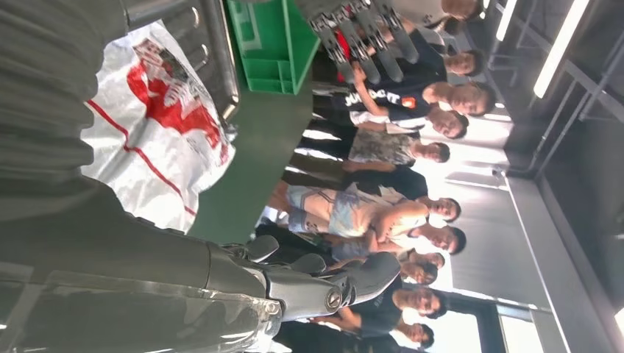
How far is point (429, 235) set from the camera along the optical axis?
1.958 metres
